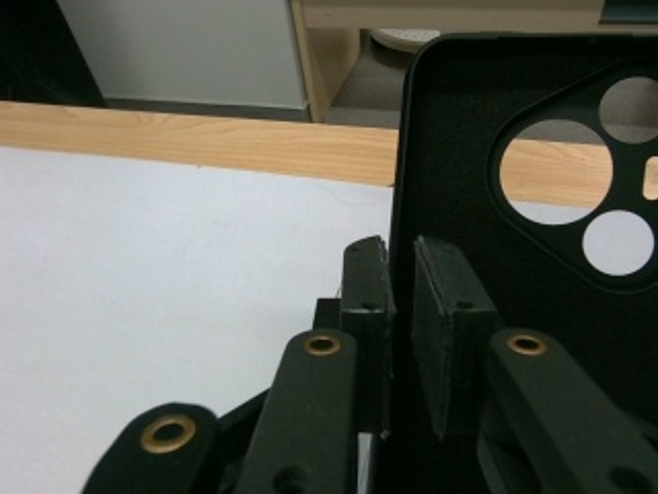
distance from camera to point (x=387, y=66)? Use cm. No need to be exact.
The distance from the camera to point (x=387, y=66) is 178 cm.
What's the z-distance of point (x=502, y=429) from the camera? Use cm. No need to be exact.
Seen from the camera, point (x=502, y=429) lies at a depth of 7 cm.
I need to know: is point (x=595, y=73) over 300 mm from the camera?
no
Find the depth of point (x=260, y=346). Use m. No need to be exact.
Relative to the camera, point (x=260, y=346) sits at a depth of 0.20 m.
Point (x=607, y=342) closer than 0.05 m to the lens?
no
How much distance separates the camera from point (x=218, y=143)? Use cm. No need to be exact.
The depth of point (x=218, y=143) is 37 cm.
